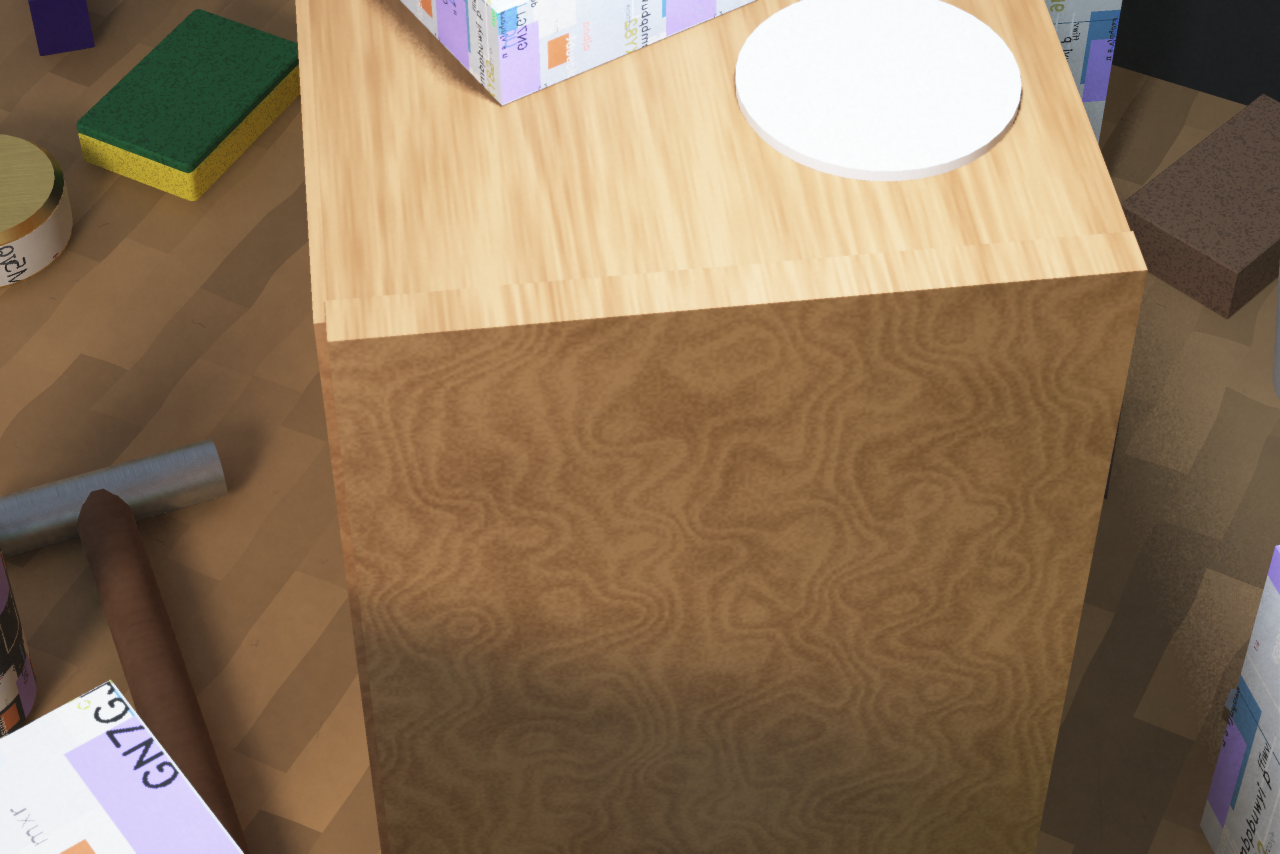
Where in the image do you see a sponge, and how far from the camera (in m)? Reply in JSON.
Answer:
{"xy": [192, 105], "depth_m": 1.328}

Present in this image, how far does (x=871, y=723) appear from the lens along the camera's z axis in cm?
87.1

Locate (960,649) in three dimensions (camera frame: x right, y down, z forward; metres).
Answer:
(0.104, 0.072, 0.847)

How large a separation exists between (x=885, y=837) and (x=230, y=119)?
57.9 cm

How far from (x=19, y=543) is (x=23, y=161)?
233mm

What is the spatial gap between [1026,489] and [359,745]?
1.280 feet

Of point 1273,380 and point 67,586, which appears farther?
point 1273,380

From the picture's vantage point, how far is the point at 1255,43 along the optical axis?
4.742ft

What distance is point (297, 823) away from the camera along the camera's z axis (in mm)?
1058

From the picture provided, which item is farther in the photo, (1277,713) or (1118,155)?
(1118,155)

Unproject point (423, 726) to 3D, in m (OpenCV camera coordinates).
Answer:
(-0.070, 0.096, 0.842)

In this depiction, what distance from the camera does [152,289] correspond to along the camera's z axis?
127.3 cm

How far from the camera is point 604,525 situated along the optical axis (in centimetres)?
78.1

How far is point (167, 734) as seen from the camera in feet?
3.47

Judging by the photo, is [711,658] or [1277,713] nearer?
[711,658]

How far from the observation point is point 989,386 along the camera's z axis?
758mm

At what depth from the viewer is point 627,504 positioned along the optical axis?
77.6 cm
